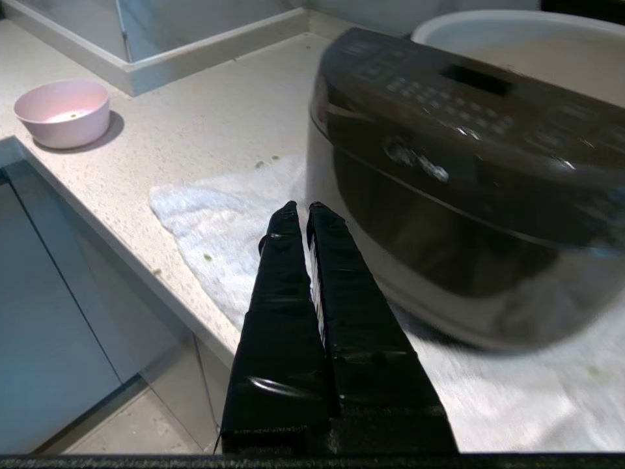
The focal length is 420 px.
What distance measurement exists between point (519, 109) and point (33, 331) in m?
0.831

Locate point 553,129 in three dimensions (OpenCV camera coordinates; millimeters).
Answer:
(117, -51, 216)

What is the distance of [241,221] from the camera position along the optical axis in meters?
0.415

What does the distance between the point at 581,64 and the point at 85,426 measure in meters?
1.202

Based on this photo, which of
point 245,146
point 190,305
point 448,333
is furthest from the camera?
point 245,146

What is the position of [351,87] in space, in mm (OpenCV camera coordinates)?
(23, -89, 258)

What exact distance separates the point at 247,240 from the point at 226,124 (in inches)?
9.68

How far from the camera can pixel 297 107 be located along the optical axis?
61.9 cm

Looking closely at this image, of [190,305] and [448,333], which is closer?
[448,333]

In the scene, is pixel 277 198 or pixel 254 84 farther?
pixel 254 84

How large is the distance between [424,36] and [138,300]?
472 mm

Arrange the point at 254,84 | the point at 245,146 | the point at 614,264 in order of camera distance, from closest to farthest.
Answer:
1. the point at 614,264
2. the point at 245,146
3. the point at 254,84

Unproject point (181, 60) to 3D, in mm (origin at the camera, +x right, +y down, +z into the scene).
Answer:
(-210, -279, 654)

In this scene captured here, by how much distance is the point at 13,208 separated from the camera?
0.586m

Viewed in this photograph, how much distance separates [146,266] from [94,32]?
456 mm

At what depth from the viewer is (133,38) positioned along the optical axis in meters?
0.586

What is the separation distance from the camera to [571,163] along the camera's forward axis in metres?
0.199

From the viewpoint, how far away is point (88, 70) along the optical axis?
2.190 feet

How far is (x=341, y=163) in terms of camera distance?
0.280 m

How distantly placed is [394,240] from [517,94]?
107 millimetres

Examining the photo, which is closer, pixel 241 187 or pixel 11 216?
pixel 241 187

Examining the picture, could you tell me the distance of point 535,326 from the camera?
0.271 metres

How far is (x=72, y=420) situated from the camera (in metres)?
0.936
